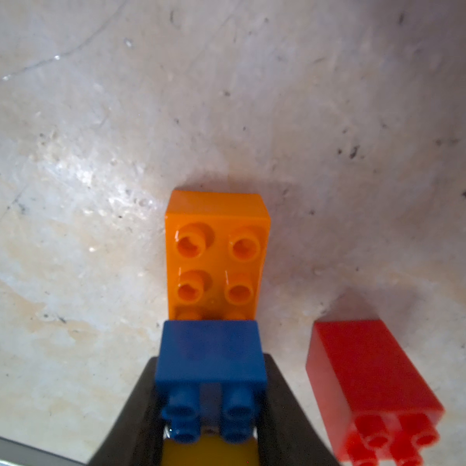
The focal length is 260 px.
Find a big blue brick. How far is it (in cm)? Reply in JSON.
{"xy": [211, 374], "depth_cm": 7.7}
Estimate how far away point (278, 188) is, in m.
0.093
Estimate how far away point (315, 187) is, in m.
0.094
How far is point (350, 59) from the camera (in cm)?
7.6
